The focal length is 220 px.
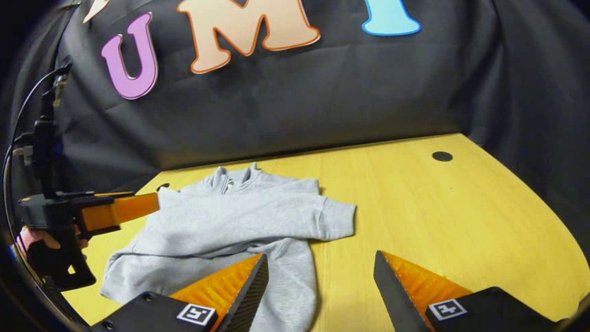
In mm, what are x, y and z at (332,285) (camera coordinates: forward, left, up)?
(236, -43, -173)

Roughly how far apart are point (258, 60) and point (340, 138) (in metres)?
0.336

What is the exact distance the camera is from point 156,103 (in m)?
0.584

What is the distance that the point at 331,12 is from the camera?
0.436m

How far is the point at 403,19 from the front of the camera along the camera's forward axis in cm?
41.5

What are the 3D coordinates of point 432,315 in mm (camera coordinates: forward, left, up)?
(56, -55, -72)

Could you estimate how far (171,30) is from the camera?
45.8cm

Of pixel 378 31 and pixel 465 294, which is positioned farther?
pixel 378 31

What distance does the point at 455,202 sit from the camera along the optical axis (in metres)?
0.303

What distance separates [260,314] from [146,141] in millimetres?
727

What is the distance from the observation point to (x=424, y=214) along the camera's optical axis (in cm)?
30.2

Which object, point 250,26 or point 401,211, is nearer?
point 401,211

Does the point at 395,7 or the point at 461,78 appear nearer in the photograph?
the point at 395,7

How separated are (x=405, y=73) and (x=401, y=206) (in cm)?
40.9

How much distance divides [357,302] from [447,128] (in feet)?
2.021

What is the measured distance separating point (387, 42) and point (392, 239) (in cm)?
53.9

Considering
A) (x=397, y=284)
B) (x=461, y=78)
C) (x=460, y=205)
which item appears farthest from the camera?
(x=461, y=78)

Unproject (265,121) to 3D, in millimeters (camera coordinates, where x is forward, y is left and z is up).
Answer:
(590, 83, 140)

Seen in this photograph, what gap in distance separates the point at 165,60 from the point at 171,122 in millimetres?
234

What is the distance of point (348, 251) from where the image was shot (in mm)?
283

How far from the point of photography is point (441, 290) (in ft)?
0.250

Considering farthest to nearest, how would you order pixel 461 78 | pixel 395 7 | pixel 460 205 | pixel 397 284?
pixel 461 78, pixel 395 7, pixel 460 205, pixel 397 284

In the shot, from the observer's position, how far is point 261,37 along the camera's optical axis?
484 millimetres
